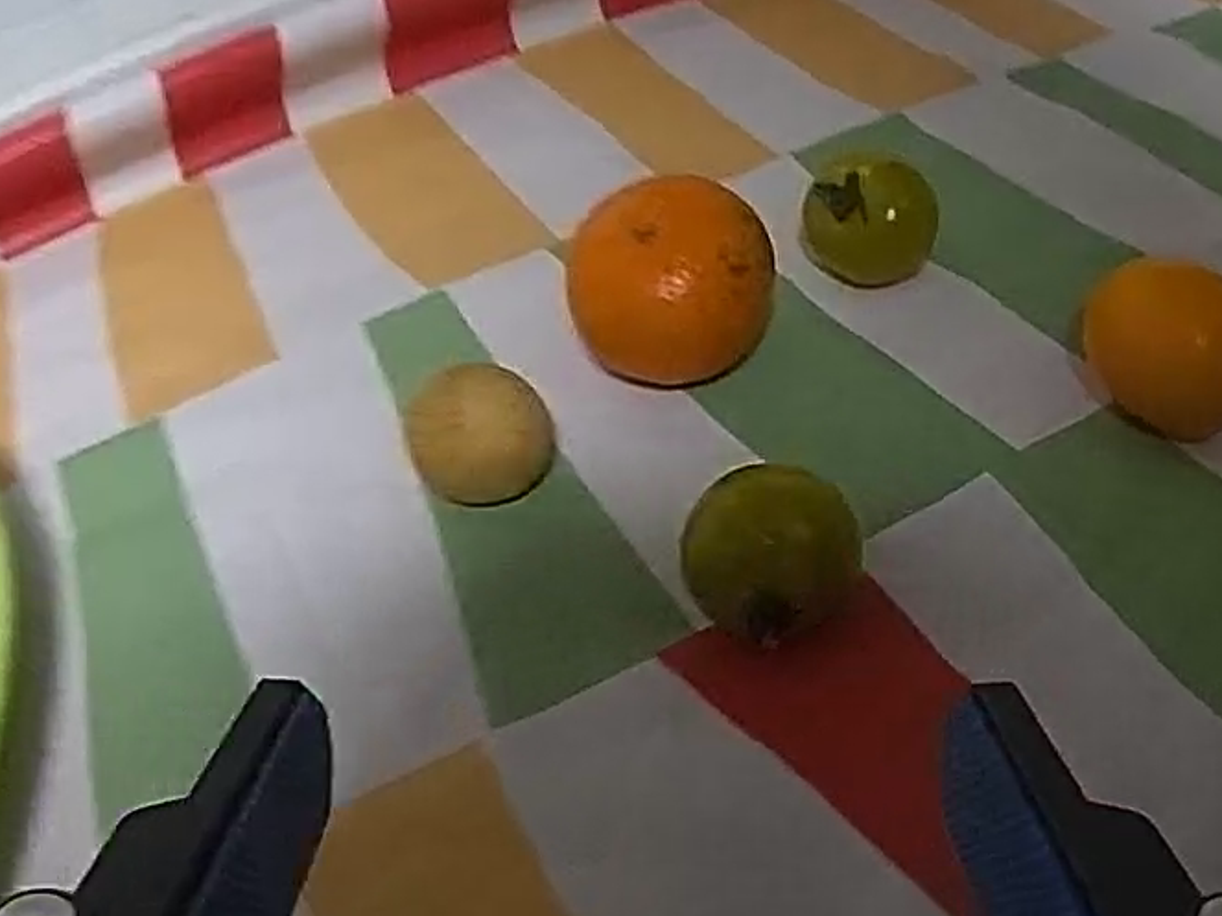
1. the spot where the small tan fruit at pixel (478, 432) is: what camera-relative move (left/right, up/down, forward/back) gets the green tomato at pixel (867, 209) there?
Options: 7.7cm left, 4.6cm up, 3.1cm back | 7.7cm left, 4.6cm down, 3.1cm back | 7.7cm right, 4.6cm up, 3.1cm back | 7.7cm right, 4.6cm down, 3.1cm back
7.7cm left, 4.6cm down, 3.1cm back
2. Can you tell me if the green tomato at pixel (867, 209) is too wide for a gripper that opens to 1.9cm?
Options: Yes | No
Yes
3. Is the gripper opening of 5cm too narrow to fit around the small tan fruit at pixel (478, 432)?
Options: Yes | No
No
